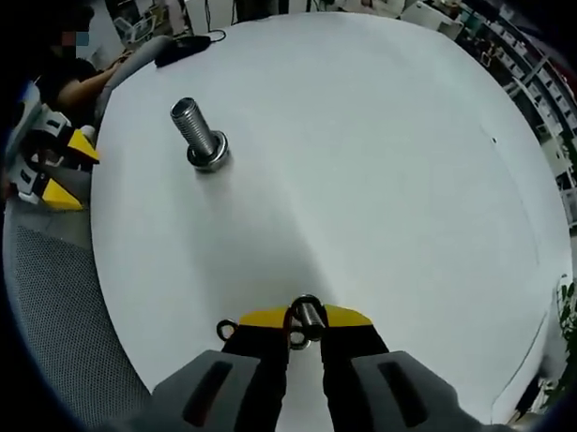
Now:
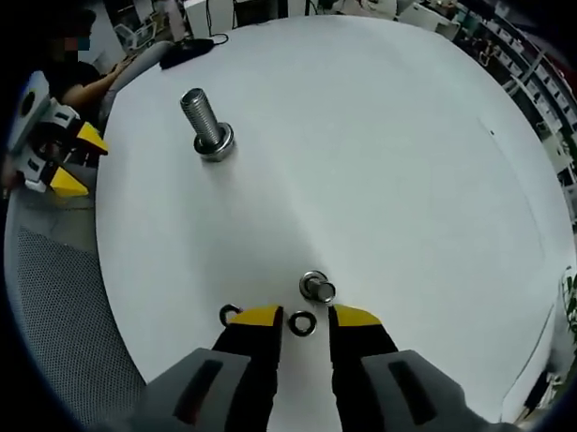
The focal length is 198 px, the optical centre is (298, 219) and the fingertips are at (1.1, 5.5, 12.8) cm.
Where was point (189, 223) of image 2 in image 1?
[184, 235]
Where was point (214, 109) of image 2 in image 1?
[206, 118]
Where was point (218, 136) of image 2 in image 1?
[211, 146]
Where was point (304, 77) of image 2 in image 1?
[303, 78]
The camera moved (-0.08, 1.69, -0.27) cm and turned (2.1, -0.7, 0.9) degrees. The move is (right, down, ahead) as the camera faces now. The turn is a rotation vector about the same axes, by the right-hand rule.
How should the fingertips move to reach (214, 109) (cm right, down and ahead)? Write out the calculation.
Match in image 1: (206, 118)
Lens distortion: too large to triangulate
Depth by eye ≈ 18.3 cm
Right of the camera ≈ -9.4 cm
Down from the camera ≈ -12.4 cm
From the fingertips = (right, down, depth) - fingertips = (-9.4, -12.4, 18.3) - (1.1, 5.5, 12.8) = (-10.5, -17.9, 5.5) cm
Would the fingertips close on that exact spot? no
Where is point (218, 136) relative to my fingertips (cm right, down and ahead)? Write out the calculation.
Match in image 1: (211, 146)
Lens distortion: too large to triangulate
Depth by eye ≈ 14.1 cm
Right of the camera ≈ -6.5 cm
Down from the camera ≈ -6.7 cm
From the fingertips = (right, down, depth) - fingertips = (-6.5, -6.7, 14.1) - (1.1, 5.5, 12.8) = (-7.6, -12.2, 1.3) cm
Would the fingertips close on that exact spot? no
